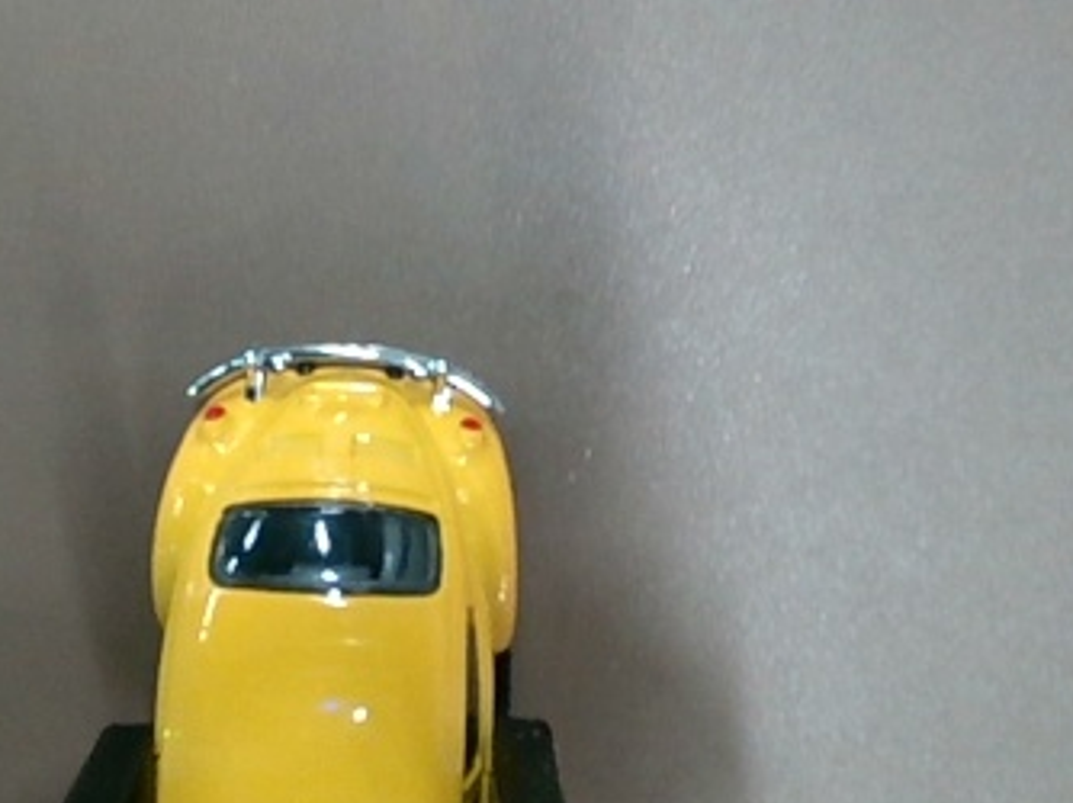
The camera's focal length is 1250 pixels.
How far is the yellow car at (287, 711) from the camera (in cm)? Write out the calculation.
Physical size ≈ 3.7 cm
Edge pixels: (158, 705), (492, 721)
Size in the image = √((492 - 158)² + (721 - 705)²) = 334 px
Distance = focal length × physical size / size in the image = 1250 × 3.7 / 334 = 13.8 cm
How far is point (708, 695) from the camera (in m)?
0.166
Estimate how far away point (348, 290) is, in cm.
17.0
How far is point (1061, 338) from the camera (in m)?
0.163
